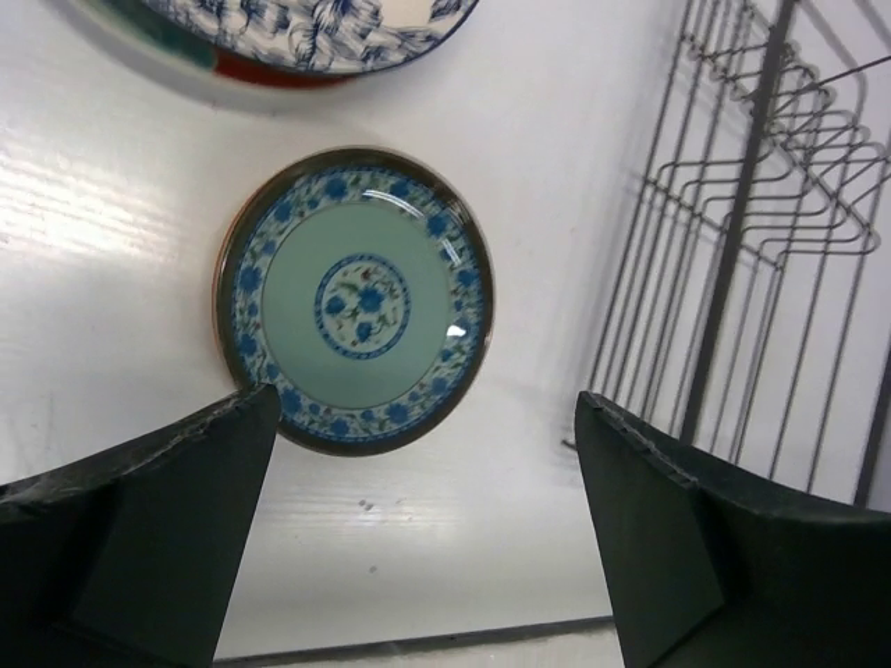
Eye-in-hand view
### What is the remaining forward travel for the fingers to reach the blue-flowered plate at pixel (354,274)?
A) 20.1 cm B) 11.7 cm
B)

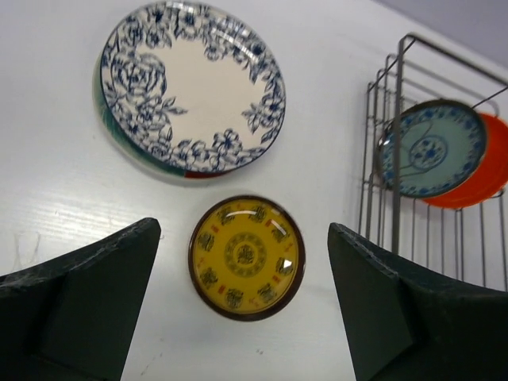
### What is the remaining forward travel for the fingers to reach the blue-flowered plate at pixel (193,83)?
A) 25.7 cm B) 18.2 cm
A)

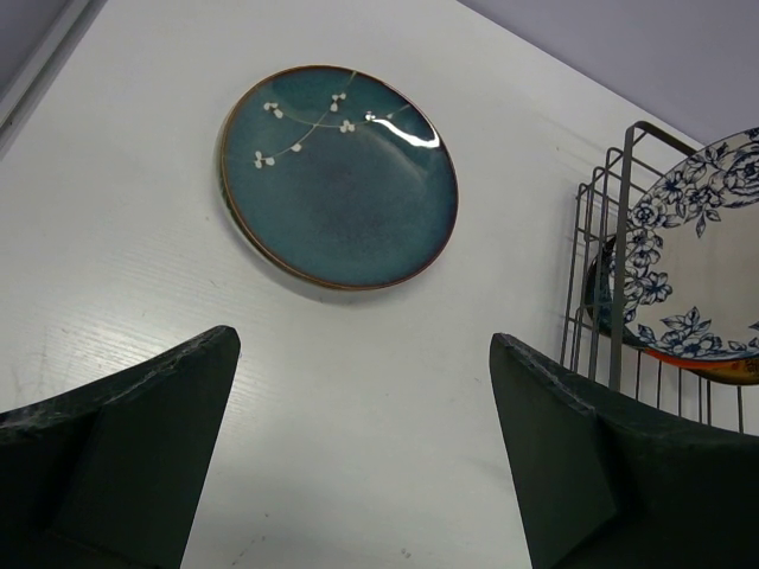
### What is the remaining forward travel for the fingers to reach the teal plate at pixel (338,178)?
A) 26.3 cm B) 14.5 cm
A)

